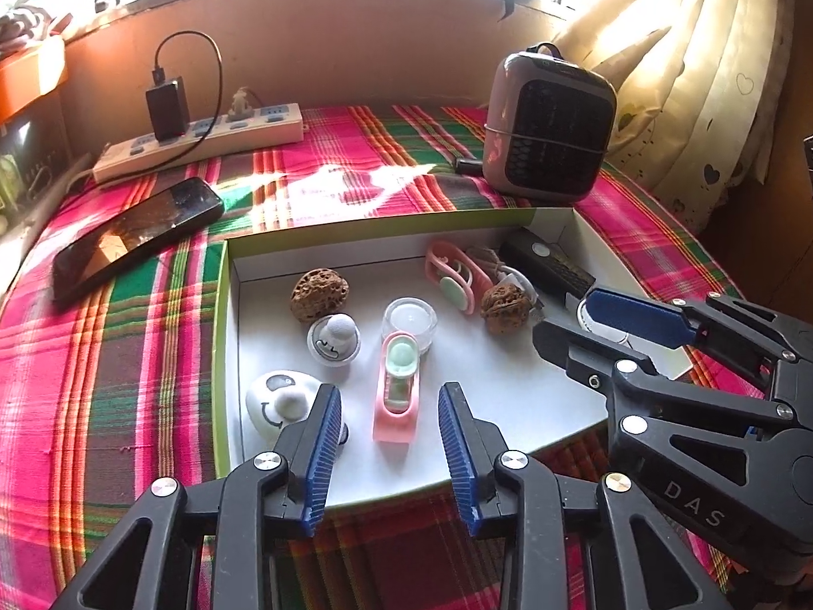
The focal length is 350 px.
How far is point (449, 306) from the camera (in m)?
0.203
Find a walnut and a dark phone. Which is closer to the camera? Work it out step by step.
Walnut: pixel (319, 295), depth: about 16.9 cm
Dark phone: pixel (186, 207), depth: about 23.9 cm
Comparison: 16.9 < 23.9
Closer to the camera: walnut
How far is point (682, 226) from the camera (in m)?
0.324
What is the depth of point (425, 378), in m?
0.172
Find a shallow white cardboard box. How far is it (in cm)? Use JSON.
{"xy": [538, 409], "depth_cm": 16.4}
